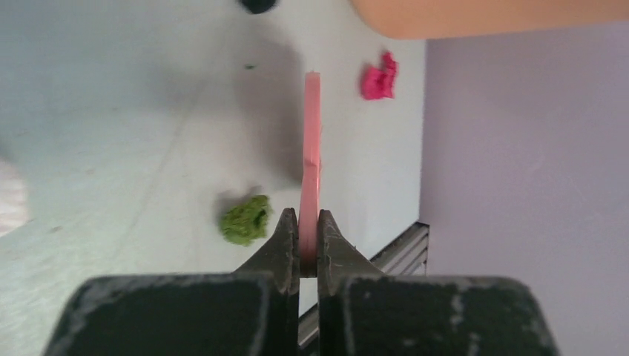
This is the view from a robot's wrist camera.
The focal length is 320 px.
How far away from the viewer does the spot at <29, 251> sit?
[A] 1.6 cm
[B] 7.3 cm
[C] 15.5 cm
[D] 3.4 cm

C

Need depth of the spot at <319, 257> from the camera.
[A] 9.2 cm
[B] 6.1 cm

A

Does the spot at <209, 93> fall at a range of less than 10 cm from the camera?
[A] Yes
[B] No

B

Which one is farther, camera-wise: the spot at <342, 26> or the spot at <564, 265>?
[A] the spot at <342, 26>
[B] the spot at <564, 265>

B

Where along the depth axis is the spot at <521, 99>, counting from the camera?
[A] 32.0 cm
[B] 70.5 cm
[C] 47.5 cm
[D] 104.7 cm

C

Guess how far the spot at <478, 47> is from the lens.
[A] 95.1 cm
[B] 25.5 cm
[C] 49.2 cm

C

